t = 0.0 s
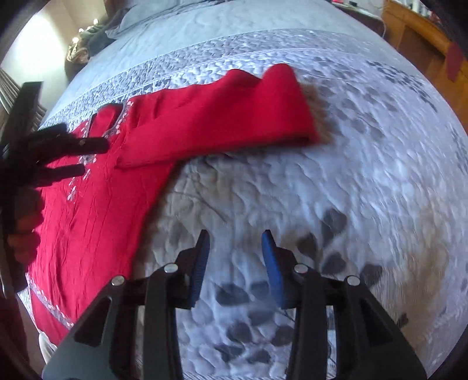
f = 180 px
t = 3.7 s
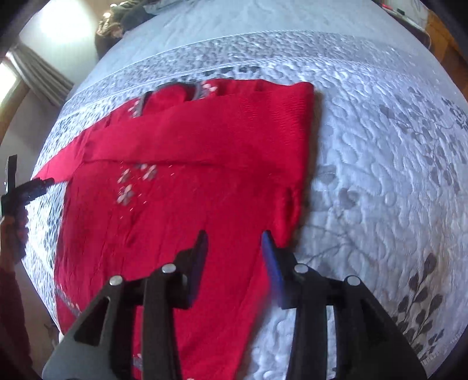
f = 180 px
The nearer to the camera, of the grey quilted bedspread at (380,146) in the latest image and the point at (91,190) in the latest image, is the grey quilted bedspread at (380,146) in the latest image.
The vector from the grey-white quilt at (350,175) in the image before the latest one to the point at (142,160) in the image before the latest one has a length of 243 mm.
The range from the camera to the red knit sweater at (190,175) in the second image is 209 mm.
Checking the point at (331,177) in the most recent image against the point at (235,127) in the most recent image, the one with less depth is the point at (331,177) in the most recent image.
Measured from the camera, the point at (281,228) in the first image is 145 mm away.
